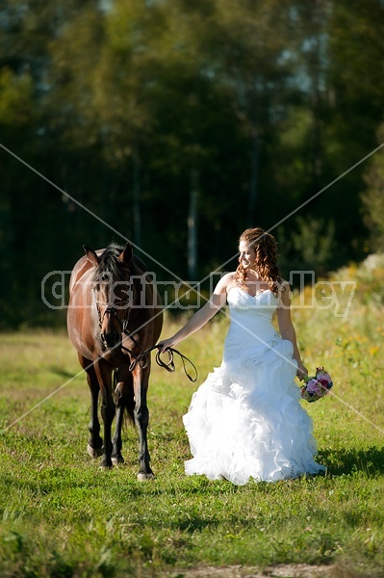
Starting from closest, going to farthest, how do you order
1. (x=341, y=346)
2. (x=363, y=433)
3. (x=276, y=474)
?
1. (x=276, y=474)
2. (x=363, y=433)
3. (x=341, y=346)

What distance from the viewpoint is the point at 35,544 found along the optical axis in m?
9.25

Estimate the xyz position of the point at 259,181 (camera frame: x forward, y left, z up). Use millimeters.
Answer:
(61812, -2712, 4320)

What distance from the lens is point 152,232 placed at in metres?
60.2

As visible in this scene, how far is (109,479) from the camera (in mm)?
14016

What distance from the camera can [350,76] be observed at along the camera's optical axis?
198ft

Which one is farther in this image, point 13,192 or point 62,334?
point 13,192

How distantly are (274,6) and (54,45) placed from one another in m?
9.21

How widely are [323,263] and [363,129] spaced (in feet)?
33.5

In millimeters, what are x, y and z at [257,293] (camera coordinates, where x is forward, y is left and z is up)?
(14367, -612, -41)

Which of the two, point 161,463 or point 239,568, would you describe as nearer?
point 239,568

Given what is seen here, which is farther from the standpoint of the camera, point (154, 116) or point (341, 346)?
point (154, 116)

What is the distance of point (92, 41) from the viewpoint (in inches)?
2429

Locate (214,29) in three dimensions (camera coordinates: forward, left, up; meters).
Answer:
(57.75, -0.83, 9.75)

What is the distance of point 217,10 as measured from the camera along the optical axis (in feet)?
194

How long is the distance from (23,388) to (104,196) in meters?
33.8

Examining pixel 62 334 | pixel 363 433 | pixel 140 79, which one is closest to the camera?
pixel 363 433

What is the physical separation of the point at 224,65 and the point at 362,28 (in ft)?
17.6

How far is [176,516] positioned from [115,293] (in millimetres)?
3313

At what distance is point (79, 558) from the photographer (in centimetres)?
880

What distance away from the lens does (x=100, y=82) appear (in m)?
57.6

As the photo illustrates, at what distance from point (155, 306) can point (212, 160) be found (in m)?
42.5

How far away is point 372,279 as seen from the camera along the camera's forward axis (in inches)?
1304
